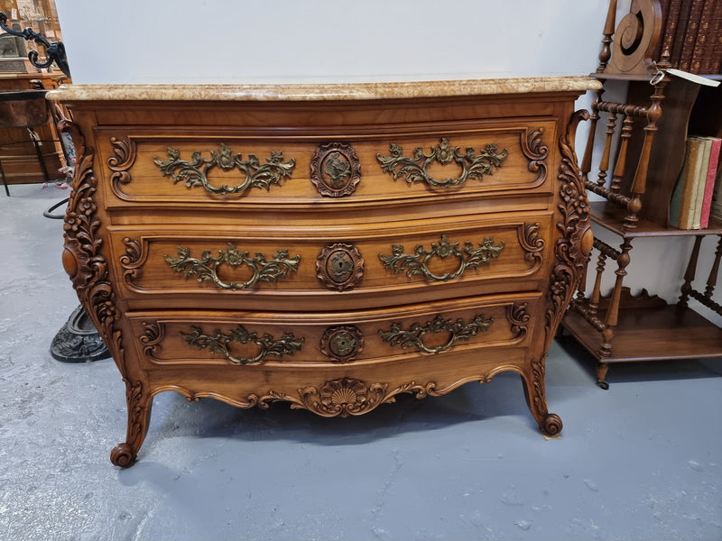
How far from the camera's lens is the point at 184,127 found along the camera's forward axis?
1.16 meters

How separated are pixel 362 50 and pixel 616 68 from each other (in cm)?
87

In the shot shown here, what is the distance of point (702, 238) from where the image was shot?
2102mm

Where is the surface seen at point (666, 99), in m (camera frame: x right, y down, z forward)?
(1.03, -0.58, 1.69)

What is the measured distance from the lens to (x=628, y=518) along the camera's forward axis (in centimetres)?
131

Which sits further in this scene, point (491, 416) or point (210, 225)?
point (491, 416)

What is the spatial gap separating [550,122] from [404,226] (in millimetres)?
451

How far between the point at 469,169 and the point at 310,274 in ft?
1.55

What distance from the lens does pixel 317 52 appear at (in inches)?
65.8

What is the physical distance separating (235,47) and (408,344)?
1115 mm

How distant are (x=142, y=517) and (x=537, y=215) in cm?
132

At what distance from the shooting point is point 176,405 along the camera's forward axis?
5.86 feet

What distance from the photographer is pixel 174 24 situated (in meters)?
1.60

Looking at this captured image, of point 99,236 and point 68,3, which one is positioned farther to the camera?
point 68,3

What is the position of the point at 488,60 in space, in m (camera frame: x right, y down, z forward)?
(0.45, -0.74, 1.77)

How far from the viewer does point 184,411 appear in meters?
1.75

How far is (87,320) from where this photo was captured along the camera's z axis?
222cm

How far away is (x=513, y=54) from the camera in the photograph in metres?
1.77

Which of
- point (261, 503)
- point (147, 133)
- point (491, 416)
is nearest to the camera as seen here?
point (147, 133)

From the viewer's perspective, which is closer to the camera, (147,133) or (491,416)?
(147,133)

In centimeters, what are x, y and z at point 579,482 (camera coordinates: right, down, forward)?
(62, 60, 142)

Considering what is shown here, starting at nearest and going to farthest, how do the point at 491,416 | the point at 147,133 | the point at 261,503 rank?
the point at 147,133 → the point at 261,503 → the point at 491,416

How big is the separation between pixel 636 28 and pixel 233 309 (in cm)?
154
